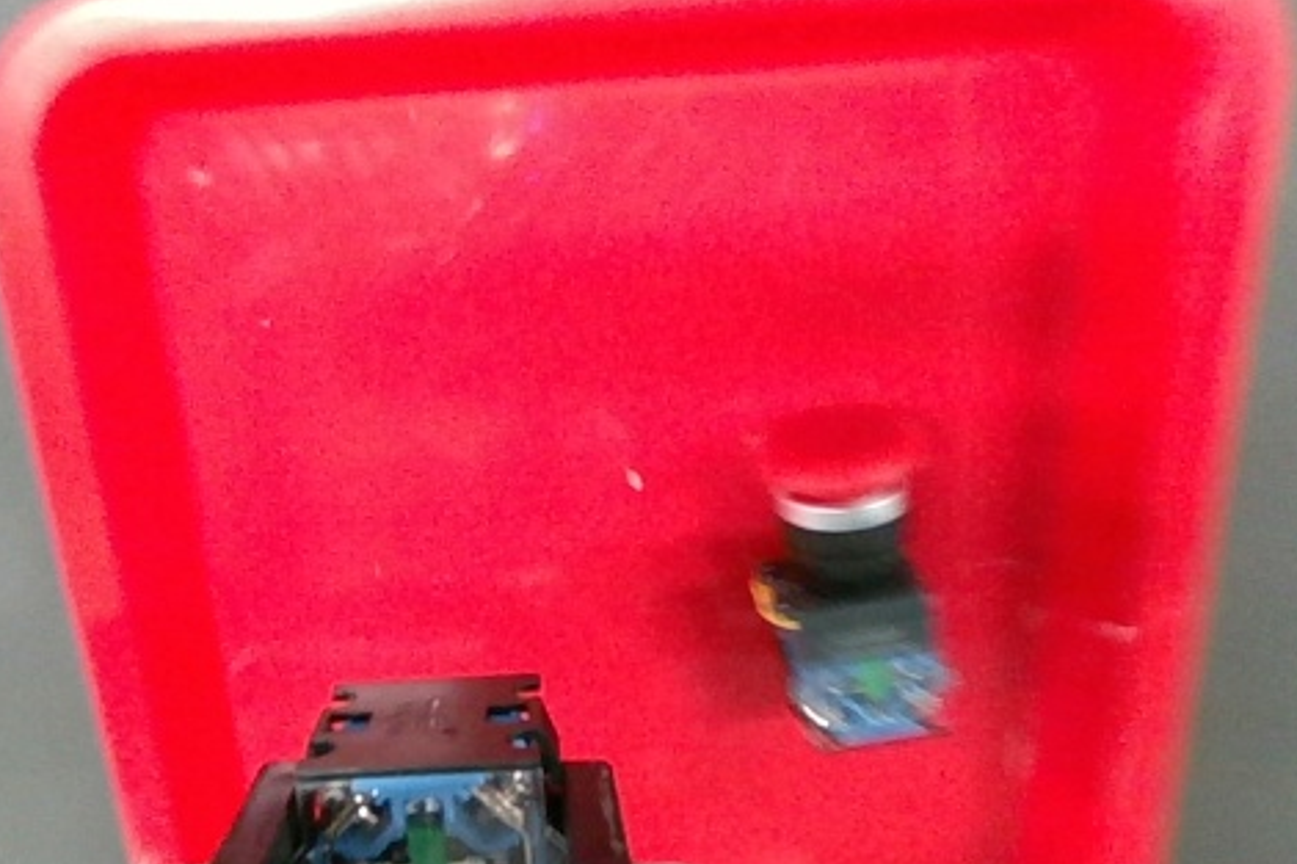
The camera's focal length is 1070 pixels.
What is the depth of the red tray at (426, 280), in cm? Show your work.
Actual size ≈ 27.4 cm
Opposite edges: (4, 304), (1221, 501)
Size in the image = √((1221 − 4)² + (501 − 304)²) = 1233 px
Depth = focal length × actual size / size in the image = 1070 × 27.4 / 1233 = 23.8 cm
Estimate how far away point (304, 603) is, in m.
0.28
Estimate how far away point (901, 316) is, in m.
0.25
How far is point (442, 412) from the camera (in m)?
0.27
